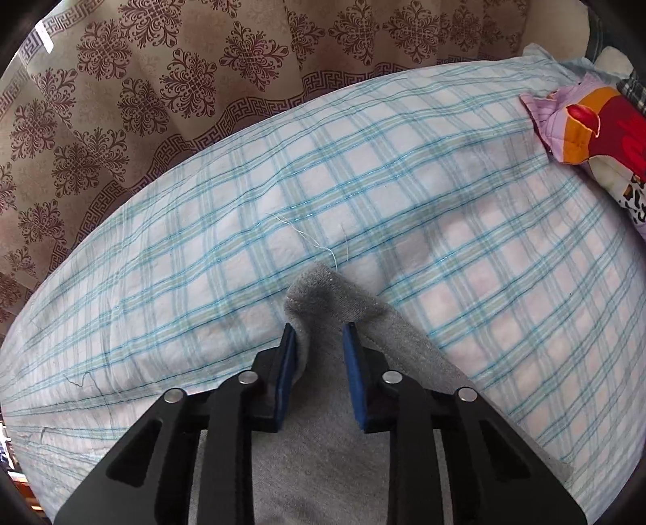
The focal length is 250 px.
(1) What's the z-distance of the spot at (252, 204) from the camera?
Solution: The depth is 15.9 centimetres.
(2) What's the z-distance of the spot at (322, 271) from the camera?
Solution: The depth is 12.1 centimetres.
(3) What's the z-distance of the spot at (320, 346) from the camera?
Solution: The depth is 12.6 centimetres.
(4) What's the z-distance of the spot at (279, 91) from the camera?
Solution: The depth is 35.1 centimetres.
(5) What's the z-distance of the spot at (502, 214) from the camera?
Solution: The depth is 13.1 centimetres.
